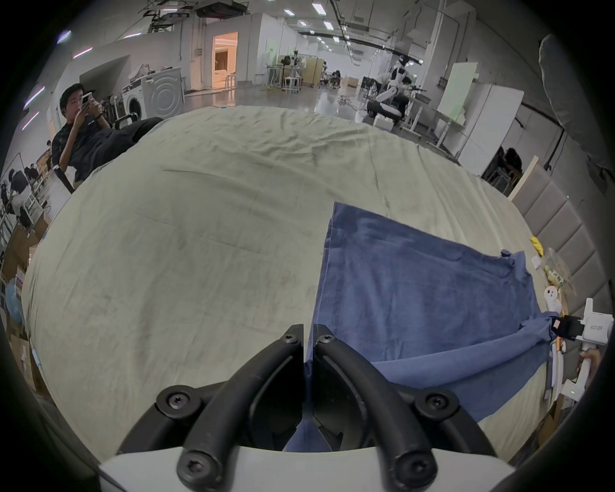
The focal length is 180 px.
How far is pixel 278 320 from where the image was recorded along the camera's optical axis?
172mm

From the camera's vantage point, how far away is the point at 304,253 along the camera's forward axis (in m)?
0.223

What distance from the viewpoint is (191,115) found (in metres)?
0.583

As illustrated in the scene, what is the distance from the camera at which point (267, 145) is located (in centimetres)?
39.2

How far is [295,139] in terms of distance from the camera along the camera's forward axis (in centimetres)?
43.6

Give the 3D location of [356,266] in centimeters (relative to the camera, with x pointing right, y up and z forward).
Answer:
(6.0, -2.4, 21.6)

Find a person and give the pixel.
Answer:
[82,133]

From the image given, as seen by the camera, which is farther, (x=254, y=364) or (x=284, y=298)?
(x=284, y=298)

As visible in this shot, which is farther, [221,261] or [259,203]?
[259,203]

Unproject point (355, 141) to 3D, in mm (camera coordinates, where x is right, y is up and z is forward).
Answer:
(148, 330, 498)

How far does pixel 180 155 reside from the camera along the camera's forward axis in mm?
337

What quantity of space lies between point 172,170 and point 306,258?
0.347 metres

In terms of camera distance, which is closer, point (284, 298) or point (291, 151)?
point (284, 298)

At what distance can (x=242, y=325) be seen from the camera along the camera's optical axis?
0.163 meters

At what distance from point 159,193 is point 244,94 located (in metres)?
4.908

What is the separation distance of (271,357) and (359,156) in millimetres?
484

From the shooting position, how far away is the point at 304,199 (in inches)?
11.22

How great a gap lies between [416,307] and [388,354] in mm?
73
